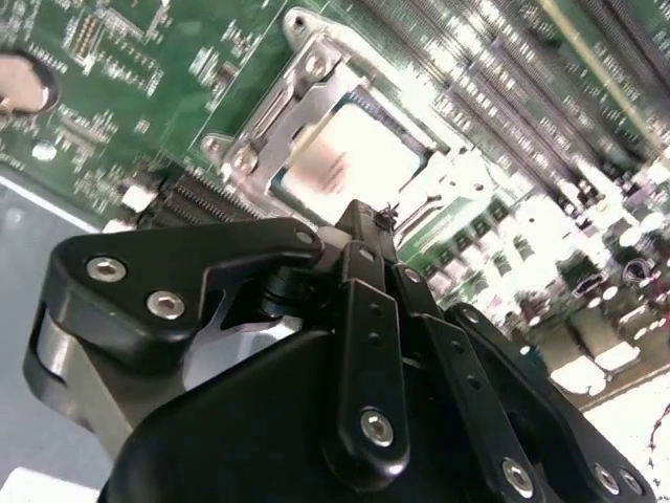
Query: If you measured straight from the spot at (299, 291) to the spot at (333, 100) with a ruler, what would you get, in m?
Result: It's about 0.07 meters.
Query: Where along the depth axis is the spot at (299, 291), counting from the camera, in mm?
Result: Its depth is about 109 millimeters.
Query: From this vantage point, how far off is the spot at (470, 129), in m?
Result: I'd say 0.16 meters.
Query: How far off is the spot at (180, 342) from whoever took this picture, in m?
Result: Roughly 0.07 meters.
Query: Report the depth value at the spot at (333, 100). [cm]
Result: The spot at (333, 100) sits about 15 centimeters away.
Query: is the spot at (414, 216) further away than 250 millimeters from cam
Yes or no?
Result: no
